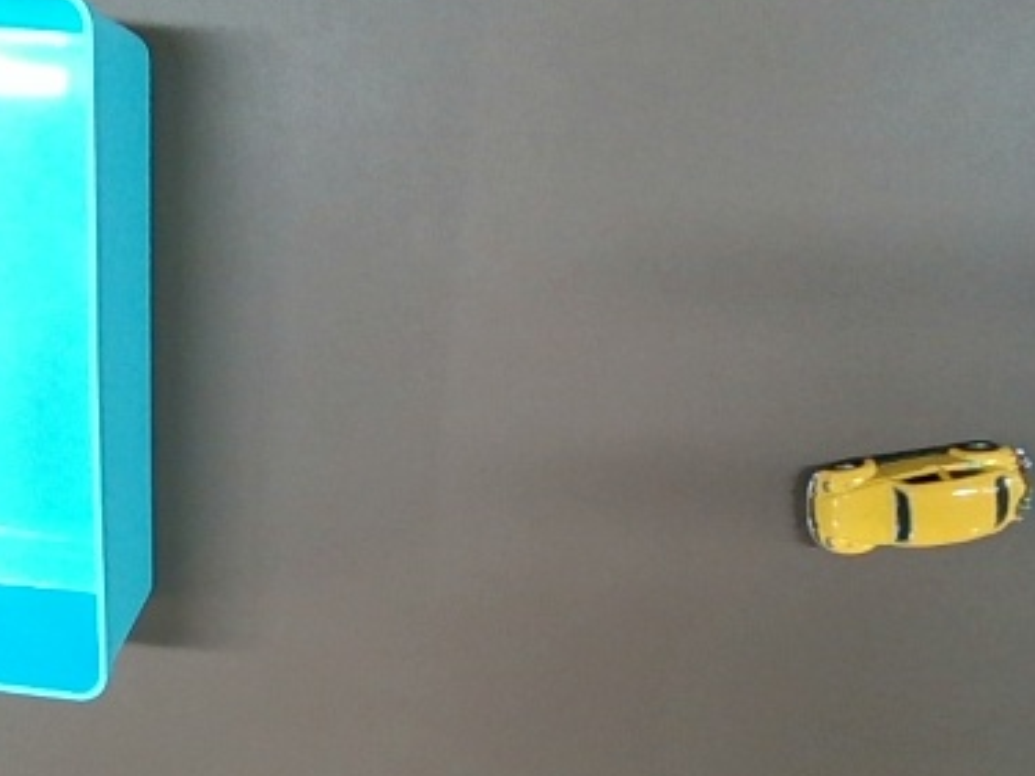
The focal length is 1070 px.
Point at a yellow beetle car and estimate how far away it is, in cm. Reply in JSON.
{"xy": [970, 488], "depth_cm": 53.1}
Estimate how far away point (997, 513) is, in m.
0.537
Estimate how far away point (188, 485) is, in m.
0.589
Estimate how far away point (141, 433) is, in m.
0.562
